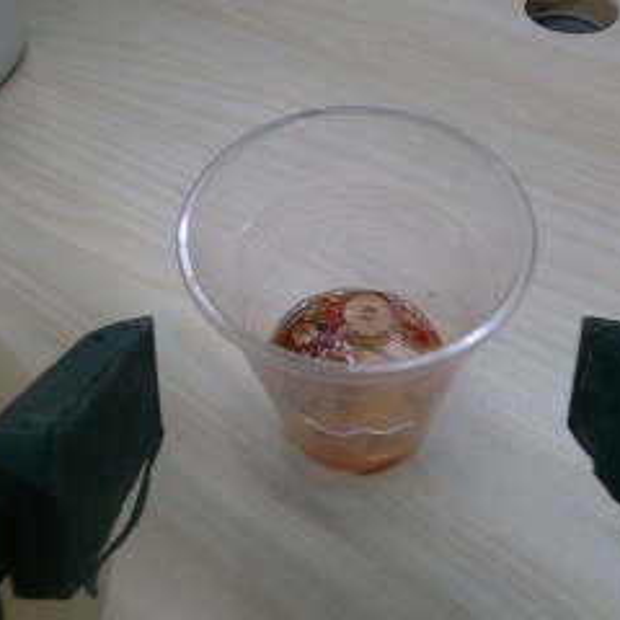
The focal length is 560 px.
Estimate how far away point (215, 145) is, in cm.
26.7
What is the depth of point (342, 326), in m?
0.175
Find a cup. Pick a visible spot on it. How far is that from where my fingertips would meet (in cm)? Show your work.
Where the fingertips would meet: at (358, 342), depth ≈ 11.2 cm
Cup: at (355, 200), depth ≈ 15.2 cm
Forward = object depth − fingertip depth = 15.2 − 11.2 = 4.0 cm
Right of the fingertips ≈ 0.2 cm
Down from the fingertips ≈ -3.6 cm
Straight-line distance = √(forward² + right² + down²) = √(4.0² + 0.2² + (-3.6)²) = 5.4 cm
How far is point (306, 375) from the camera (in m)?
0.107
